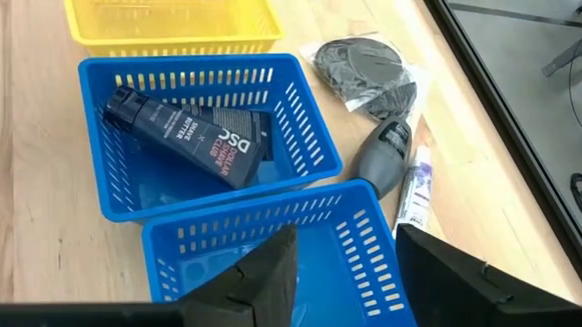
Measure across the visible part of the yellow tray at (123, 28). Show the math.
Actual size: about 14.8 cm
Edge pixels: (70, 28), (280, 28)
Size in pixels = 280 - 70 = 210 px
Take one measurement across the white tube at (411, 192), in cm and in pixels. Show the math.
Actual size: about 2.8 cm
Edge pixels: (401, 190), (430, 196)
Size in pixels = sqrt((430 - 401)^2 + (196 - 190)^2) = 30 px
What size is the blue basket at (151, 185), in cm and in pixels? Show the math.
Actual size: about 15.0 cm
Edge pixels: (90, 143), (316, 106)
Size in pixels = sqrt((316 - 90)^2 + (143 - 106)^2) = 229 px
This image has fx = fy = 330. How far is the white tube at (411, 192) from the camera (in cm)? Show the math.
Depth = focal length * actual size / size in pixels = 330 * 2.8 / 30 = 30.8 cm
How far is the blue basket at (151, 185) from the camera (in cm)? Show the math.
Depth = focal length * actual size / size in pixels = 330 * 15.0 / 229 = 21.6 cm
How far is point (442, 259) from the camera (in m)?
0.077
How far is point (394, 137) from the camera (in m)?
0.297
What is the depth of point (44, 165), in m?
0.222
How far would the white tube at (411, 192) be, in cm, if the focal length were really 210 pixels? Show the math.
Depth = focal length * actual size / size in pixels = 210 * 2.8 / 30 = 19.6 cm
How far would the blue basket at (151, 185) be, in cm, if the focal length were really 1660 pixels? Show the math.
Depth = focal length * actual size / size in pixels = 1660 * 15.0 / 229 = 108.7 cm
